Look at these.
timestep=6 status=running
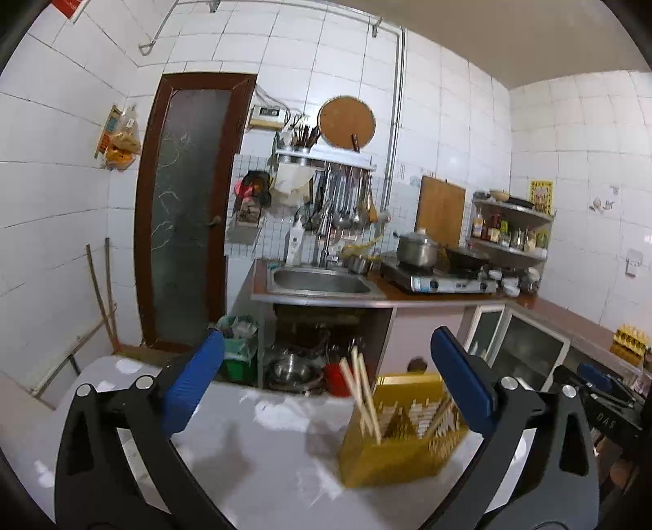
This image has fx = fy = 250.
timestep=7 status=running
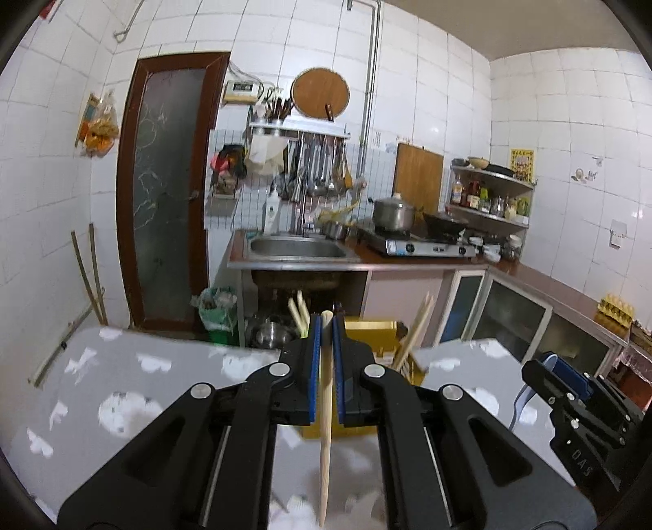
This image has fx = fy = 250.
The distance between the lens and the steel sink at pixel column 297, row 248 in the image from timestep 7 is 1.20 metres.
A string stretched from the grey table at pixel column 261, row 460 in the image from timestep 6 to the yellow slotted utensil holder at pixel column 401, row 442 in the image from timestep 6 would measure 0.21 metres.
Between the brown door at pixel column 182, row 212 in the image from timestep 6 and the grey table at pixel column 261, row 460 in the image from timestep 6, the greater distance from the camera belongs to the brown door.
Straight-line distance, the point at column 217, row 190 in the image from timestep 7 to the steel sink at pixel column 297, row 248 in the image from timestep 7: 0.52 metres.
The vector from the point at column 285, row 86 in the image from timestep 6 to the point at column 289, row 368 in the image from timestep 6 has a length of 1.61 metres.
